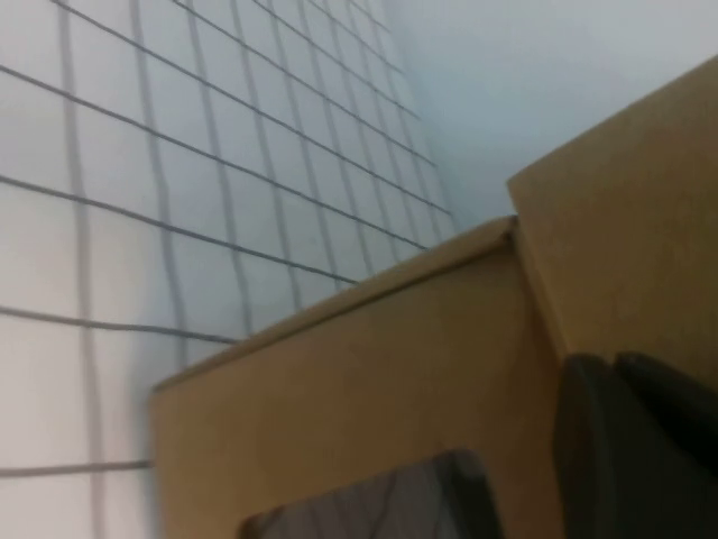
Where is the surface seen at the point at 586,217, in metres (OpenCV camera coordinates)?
(0.050, -0.013, 0.145)

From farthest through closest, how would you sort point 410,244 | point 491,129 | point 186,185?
point 491,129 → point 410,244 → point 186,185

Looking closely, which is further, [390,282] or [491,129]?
[491,129]

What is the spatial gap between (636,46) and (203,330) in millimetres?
443

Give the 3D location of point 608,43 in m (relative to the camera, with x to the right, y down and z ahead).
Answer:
(0.210, -0.190, 0.556)

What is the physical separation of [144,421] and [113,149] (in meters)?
0.116

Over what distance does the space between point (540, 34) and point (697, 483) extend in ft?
1.929

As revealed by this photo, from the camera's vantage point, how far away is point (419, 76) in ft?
2.109

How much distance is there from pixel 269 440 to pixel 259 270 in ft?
0.491

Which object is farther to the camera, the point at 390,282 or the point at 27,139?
the point at 27,139

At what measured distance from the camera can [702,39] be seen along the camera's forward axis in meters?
0.519

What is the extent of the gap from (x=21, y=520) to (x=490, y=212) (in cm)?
46.9

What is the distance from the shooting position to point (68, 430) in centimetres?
21.1

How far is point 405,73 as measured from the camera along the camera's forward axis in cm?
64.8

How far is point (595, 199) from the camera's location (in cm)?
14.4

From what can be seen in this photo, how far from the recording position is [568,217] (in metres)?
0.148

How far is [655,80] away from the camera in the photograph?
53.4 cm

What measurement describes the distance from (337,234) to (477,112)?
266mm

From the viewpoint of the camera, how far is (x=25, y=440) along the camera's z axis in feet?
0.653

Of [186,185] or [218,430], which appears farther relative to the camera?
[186,185]

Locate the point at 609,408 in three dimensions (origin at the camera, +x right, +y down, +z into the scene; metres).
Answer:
(0.033, 0.017, 0.087)

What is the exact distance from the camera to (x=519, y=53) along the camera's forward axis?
23.43 inches

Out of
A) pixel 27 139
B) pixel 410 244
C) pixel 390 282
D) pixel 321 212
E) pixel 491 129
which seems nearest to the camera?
pixel 390 282
